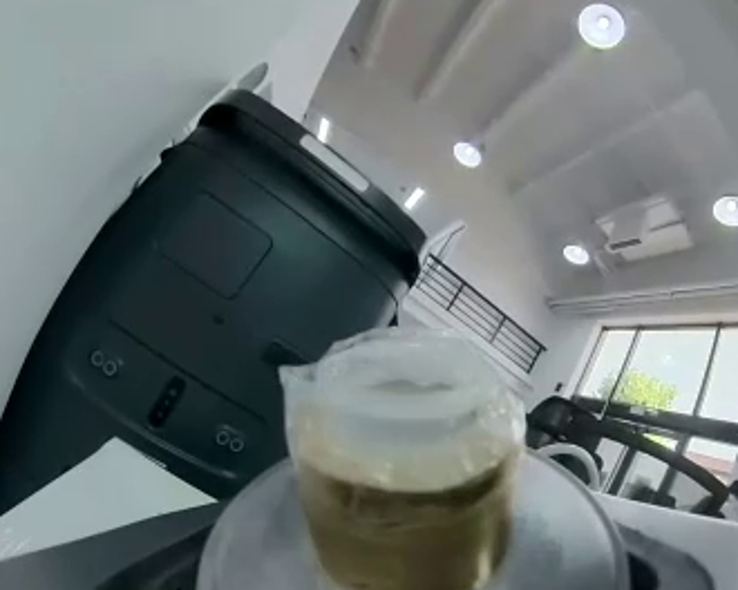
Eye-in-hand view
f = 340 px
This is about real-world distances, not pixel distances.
**how far apart point <479, 59> and point <273, 184>**
About 5.80 meters apart.

**Point <508, 360> farther than point <479, 59> by?**
I'd say 1.48 meters.

**Where along the depth axis is point <667, 291>, counting from the camera?**
Depth: 4.00 meters.

